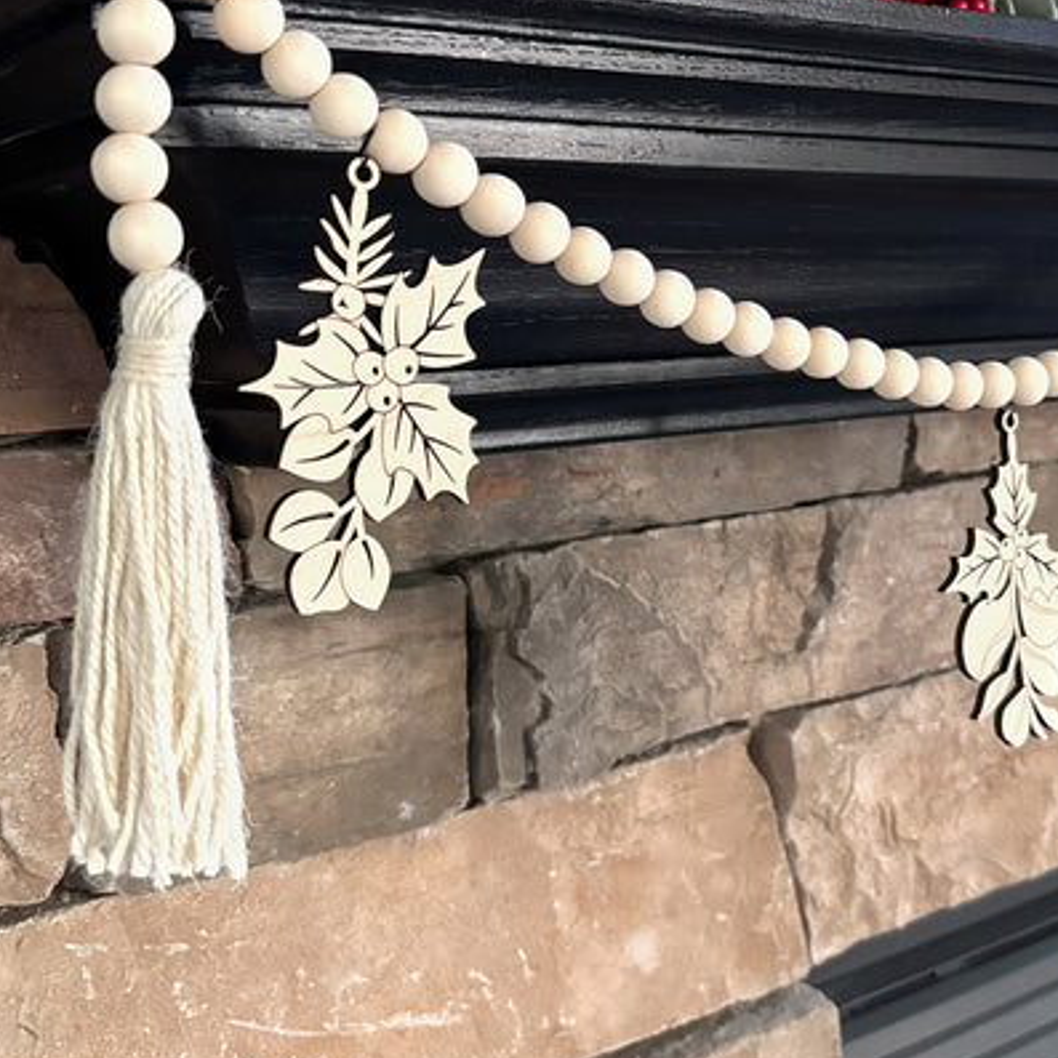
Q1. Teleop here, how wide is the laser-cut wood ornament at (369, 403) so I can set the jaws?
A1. 5.6 cm

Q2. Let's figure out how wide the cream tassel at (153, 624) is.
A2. 3.4 cm

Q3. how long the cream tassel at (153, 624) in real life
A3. 14.0 cm

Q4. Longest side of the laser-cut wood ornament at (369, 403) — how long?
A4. 10.8 cm

